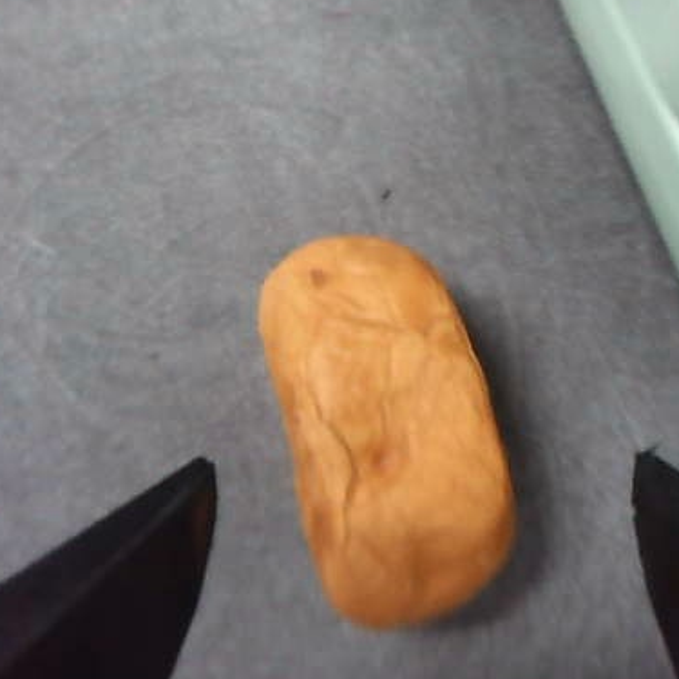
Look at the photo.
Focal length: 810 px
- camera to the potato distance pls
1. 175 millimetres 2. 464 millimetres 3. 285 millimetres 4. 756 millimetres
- 1. 175 millimetres
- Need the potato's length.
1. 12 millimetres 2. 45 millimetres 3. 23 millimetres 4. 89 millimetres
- 4. 89 millimetres
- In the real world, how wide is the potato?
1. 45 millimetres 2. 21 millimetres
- 1. 45 millimetres
